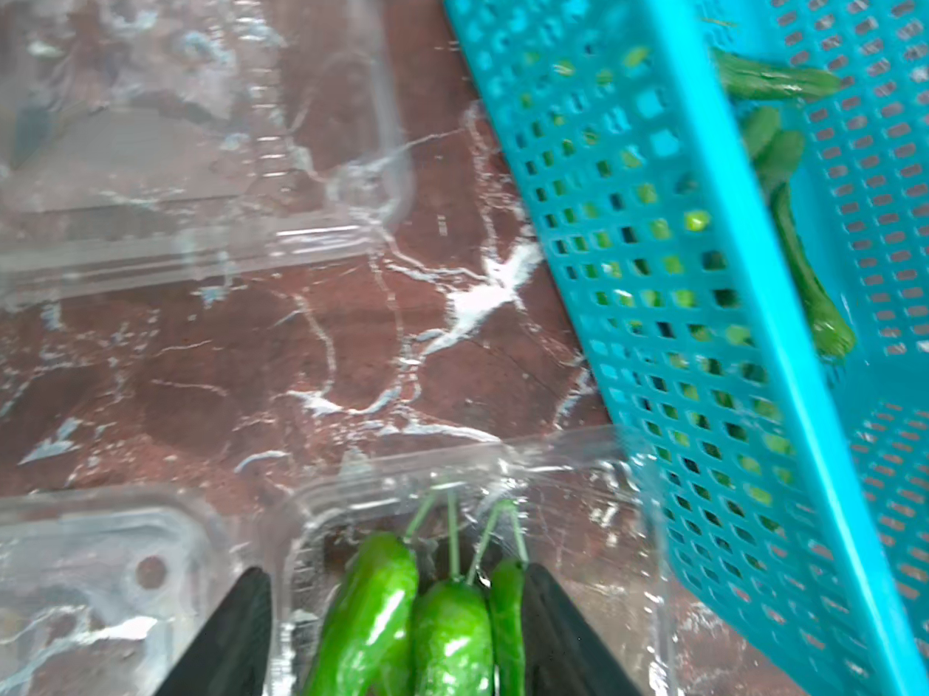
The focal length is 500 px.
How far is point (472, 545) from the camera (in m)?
0.197
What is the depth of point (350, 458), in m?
0.180
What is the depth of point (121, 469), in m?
0.152
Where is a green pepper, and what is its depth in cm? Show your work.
Position in the image: (367, 618)
Edge pixels: (322, 631), (385, 660)
Span in pixels = √((385 - 322)² + (660 - 631)²) = 69 px
Physical span ≈ 2.1 cm
Depth = focal length · physical span / span in pixels = 500 · 2.1 / 69 = 15.2 cm
